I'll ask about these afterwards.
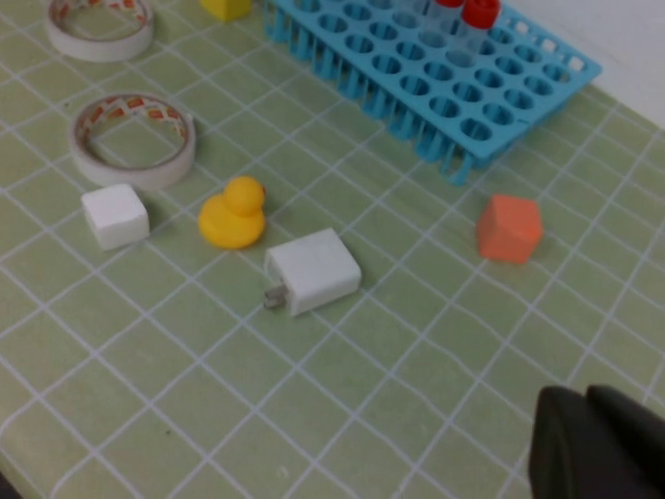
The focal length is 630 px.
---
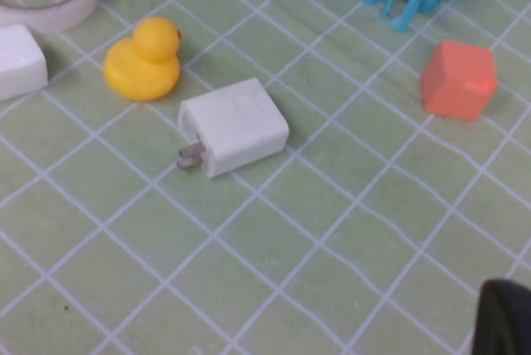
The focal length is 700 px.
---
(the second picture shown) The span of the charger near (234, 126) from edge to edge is 2.3 inches.
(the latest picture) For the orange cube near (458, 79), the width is 2.0 inches.
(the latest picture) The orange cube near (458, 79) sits 18.2 inches from the camera.
